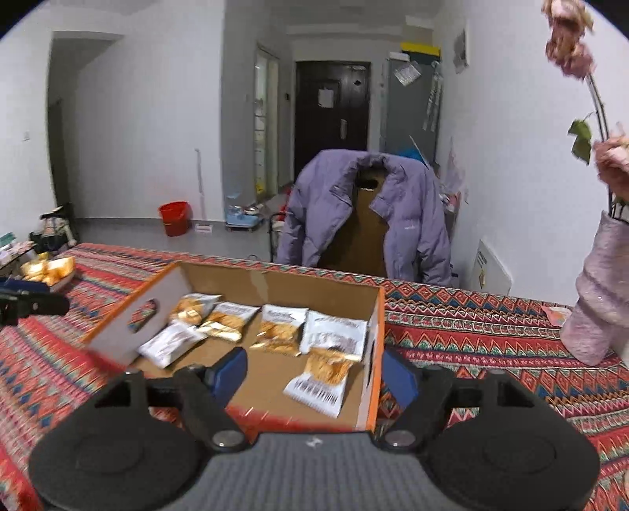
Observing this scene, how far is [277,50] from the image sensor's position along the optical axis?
3.015 metres

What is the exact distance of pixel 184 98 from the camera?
2.170 meters

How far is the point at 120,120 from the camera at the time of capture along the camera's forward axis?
7.720 feet

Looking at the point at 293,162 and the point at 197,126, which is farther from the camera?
the point at 293,162

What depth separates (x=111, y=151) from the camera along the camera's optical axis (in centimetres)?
255.7

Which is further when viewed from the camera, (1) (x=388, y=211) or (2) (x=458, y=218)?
(2) (x=458, y=218)

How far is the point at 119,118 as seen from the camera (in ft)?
7.661

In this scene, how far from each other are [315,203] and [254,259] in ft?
4.210

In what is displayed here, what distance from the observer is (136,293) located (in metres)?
0.350

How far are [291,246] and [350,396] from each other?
40.88 inches

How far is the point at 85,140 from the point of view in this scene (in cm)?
252.1

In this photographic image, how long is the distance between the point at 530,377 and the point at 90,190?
440.3cm

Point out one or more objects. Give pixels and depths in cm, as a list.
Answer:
- packets (322, 377): 31.6 cm

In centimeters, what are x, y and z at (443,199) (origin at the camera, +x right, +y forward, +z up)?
(82.1, 171.2, 55.0)

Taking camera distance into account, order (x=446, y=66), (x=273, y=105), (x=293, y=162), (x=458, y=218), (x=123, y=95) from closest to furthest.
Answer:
1. (x=458, y=218)
2. (x=446, y=66)
3. (x=123, y=95)
4. (x=273, y=105)
5. (x=293, y=162)

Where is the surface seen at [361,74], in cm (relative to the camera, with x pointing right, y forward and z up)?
(68.5, 353.4, 315.0)

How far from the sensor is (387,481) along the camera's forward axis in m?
0.043

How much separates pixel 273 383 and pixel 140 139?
326.1cm
